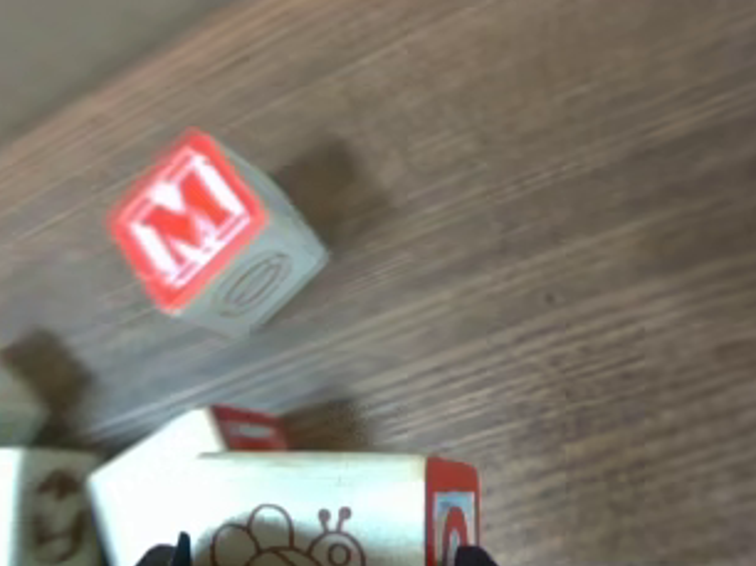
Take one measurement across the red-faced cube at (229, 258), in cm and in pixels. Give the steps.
Physical span ≈ 4.3 cm
Edge pixels: (146, 175), (279, 308)
Span in the image = √((279 − 146)² + (308 − 175)²) = 188 px
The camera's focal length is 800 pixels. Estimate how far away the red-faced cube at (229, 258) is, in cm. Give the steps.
Distance from the camera = focal length × physical span / span in the image = 800 × 4.3 / 188 = 18.3 cm
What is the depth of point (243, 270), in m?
0.171
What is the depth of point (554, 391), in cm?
16.1
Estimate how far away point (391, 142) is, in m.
0.191
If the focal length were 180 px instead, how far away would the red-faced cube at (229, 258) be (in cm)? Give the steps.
Distance from the camera = focal length × physical span / span in the image = 180 × 4.3 / 188 = 4.1 cm
